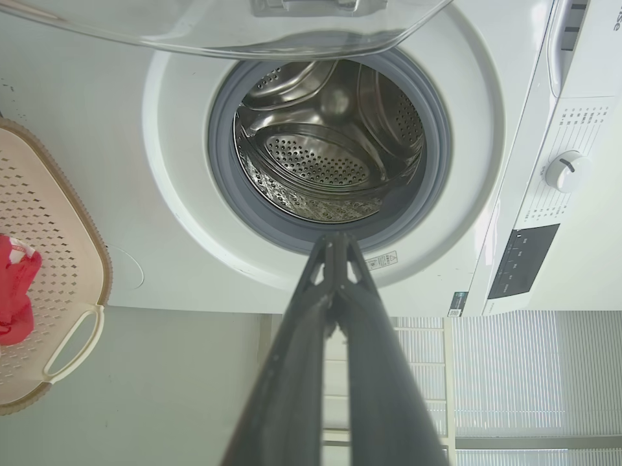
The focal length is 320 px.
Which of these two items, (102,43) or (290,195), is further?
(290,195)

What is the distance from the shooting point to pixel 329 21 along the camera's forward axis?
14.07 inches

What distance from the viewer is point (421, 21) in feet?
1.10

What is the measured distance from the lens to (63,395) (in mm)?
609

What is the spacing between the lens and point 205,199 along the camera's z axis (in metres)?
0.51

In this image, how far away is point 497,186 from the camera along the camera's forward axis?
434mm

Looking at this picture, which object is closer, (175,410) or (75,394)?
(75,394)

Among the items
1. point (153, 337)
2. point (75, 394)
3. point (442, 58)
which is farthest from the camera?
point (153, 337)

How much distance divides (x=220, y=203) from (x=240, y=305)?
0.690ft

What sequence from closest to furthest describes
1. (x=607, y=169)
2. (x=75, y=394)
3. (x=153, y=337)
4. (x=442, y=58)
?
1. (x=442, y=58)
2. (x=607, y=169)
3. (x=75, y=394)
4. (x=153, y=337)

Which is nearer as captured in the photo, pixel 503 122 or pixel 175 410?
pixel 503 122

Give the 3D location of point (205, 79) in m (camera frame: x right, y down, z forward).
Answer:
(-0.135, -0.197, 0.412)

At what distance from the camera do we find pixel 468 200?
0.46m

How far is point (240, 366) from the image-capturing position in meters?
1.51

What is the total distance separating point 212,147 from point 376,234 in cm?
28.3

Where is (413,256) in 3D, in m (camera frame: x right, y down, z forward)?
(0.173, 0.041, 0.534)

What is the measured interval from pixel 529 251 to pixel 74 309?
0.71 meters

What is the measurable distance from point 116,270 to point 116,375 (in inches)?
11.70

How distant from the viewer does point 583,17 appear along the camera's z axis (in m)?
0.31

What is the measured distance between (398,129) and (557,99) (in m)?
0.41

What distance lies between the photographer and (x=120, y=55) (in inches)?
15.30

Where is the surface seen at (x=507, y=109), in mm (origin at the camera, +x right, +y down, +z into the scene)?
(247, -156, 374)

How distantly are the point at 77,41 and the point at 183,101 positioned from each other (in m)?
0.13
